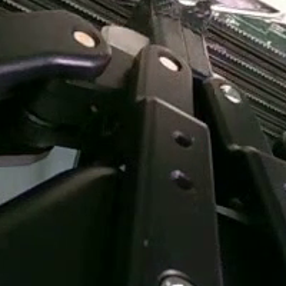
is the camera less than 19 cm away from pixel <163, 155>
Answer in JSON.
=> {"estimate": true}
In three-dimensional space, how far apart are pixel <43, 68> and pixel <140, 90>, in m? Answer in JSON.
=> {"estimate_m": 0.018}
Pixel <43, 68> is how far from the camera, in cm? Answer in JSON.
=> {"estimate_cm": 10.0}
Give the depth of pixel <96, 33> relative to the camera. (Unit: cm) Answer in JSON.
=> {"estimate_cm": 11.4}
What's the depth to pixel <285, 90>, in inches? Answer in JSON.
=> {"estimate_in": 8.0}
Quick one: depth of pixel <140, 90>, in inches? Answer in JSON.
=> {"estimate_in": 4.1}
